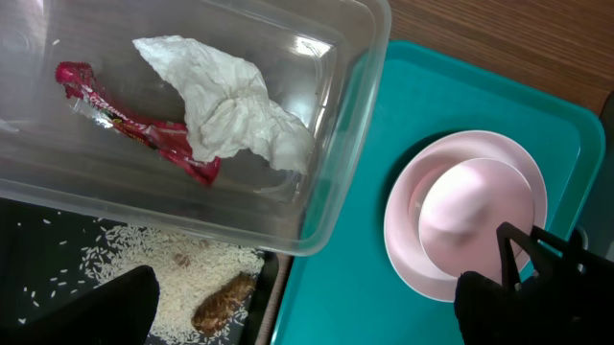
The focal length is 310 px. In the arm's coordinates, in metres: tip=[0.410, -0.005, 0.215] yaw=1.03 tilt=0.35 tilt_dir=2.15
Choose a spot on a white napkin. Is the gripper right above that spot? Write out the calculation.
White napkin: pixel (237, 121)
Going straight down, the gripper lands at: (271, 176)
Error right in the image: about -0.031 m
Error up in the image: about 0.053 m
Image right, in the arm's axes = (cos(yaw), sin(yaw)) = (cos(1.03), sin(1.03)) = (0.515, 0.857)
Image up, in the arm's axes = (-sin(yaw), cos(yaw)) = (-0.857, 0.515)
Move = error right * image right + error up * image up = -0.031 * (0.515, 0.857) + 0.053 * (-0.857, 0.515) = (-0.061, 0.001) m
Goal = tip + move = (0.410, -0.005) + (-0.061, 0.001) = (0.349, -0.004) m
Distance to move = sqrt((-0.061)^2 + 0.001^2) = 0.061 m
Lined up (within 0.02 m)? 0.061 >= 0.02, so no
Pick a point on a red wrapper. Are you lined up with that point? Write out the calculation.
Red wrapper: pixel (163, 134)
Going straight down, the gripper lands at: (271, 176)
Error right in the image: about -0.090 m
Error up in the image: about 0.041 m
Image right, in the arm's axes = (cos(yaw), sin(yaw)) = (cos(1.03), sin(1.03)) = (0.515, 0.857)
Image up, in the arm's axes = (-sin(yaw), cos(yaw)) = (-0.857, 0.515)
Move = error right * image right + error up * image up = -0.090 * (0.515, 0.857) + 0.041 * (-0.857, 0.515) = (-0.081, -0.056) m
Goal = tip + move = (0.410, -0.005) + (-0.081, -0.056) = (0.329, -0.061) m
Distance to move = sqrt((-0.081)^2 + (-0.056)^2) = 0.098 m
Lined up (within 0.02 m)? 0.098 >= 0.02, so no
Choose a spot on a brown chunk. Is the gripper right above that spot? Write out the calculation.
Brown chunk: pixel (216, 310)
Going straight down, the gripper lands at: (271, 176)
Error right in the image: about -0.055 m
Error up in the image: about -0.128 m
Image right, in the arm's axes = (cos(yaw), sin(yaw)) = (cos(1.03), sin(1.03)) = (0.515, 0.857)
Image up, in the arm's axes = (-sin(yaw), cos(yaw)) = (-0.857, 0.515)
Move = error right * image right + error up * image up = -0.055 * (0.515, 0.857) + (-0.128) * (-0.857, 0.515) = (0.081, -0.113) m
Goal = tip + move = (0.410, -0.005) + (0.081, -0.113) = (0.491, -0.118) m
Distance to move = sqrt(0.081^2 + (-0.113)^2) = 0.139 m
Lined up (within 0.02 m)? 0.139 >= 0.02, so no
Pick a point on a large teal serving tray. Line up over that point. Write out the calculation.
Large teal serving tray: pixel (350, 305)
Going straight down, the gripper lands at: (271, 176)
Error right in the image: about 0.087 m
Error up in the image: about -0.146 m
Image right, in the arm's axes = (cos(yaw), sin(yaw)) = (cos(1.03), sin(1.03)) = (0.515, 0.857)
Image up, in the arm's axes = (-sin(yaw), cos(yaw)) = (-0.857, 0.515)
Move = error right * image right + error up * image up = 0.087 * (0.515, 0.857) + (-0.146) * (-0.857, 0.515) = (0.170, -0.001) m
Goal = tip + move = (0.410, -0.005) + (0.170, -0.001) = (0.580, -0.006) m
Distance to move = sqrt(0.170^2 + (-0.001)^2) = 0.170 m
Lined up to begin with (within 0.02 m)? 0.170 >= 0.02, so no
